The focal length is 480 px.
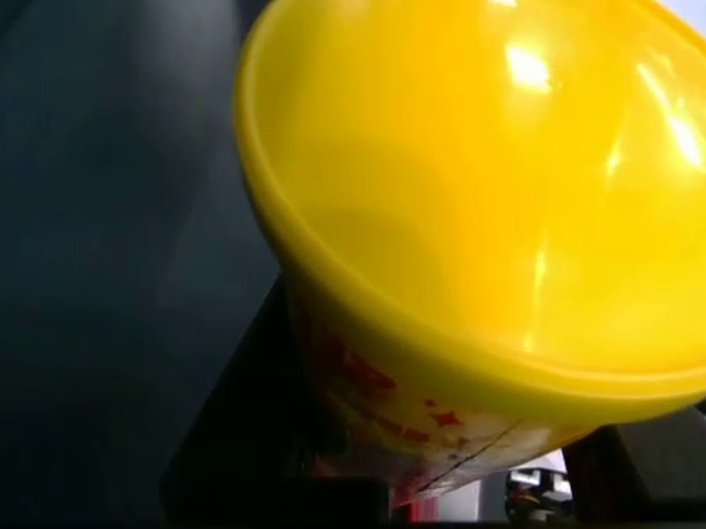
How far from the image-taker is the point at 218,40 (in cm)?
37.0

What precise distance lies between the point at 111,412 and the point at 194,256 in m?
0.088

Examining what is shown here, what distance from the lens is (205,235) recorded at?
0.918 ft

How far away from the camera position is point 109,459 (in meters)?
0.218

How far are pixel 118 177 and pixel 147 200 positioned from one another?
2.4cm

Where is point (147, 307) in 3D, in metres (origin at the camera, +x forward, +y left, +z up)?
(0.255, 0.103, -0.022)

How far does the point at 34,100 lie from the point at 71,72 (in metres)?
0.032

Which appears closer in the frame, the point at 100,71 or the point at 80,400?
the point at 80,400

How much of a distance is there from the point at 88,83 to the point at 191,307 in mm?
179

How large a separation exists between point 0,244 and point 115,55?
0.519 feet

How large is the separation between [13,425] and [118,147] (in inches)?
6.41

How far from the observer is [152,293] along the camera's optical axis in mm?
259

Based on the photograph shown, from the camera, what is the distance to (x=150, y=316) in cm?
25.3

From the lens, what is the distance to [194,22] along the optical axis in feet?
1.240

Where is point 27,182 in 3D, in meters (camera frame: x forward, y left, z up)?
(0.283, 0.178, 0.045)

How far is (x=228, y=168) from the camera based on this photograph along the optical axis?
30.7cm

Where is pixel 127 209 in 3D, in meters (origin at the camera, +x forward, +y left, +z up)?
(0.282, 0.125, 0.030)

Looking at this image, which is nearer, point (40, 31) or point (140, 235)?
point (140, 235)

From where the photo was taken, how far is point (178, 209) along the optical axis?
0.939 ft

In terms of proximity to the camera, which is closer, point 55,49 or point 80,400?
point 80,400

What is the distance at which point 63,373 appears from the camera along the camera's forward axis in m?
0.233
